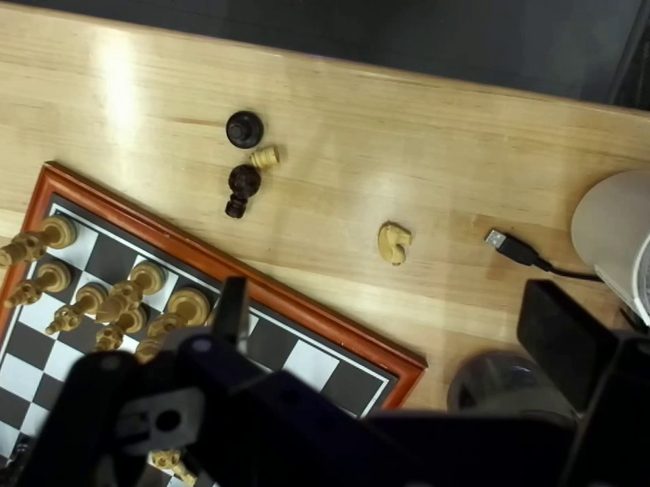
Looking through the camera, pixel column 479, row 161 is about 40.3 cm away.
Pixel column 445, row 24 lies at a distance from pixel column 602, row 51 of about 34.4 cm.
As the crow flies, pixel column 73, row 126 to pixel column 479, row 161 is 34.0 cm.
Of pixel column 73, row 126 and pixel column 296, row 22, the one nearer the lens is pixel column 73, row 126.
Seen from the camera, pixel column 445, row 24 lies at a depth of 113.4 cm.
In camera coordinates, pixel column 242, row 151 has a depth of 41.1 cm.
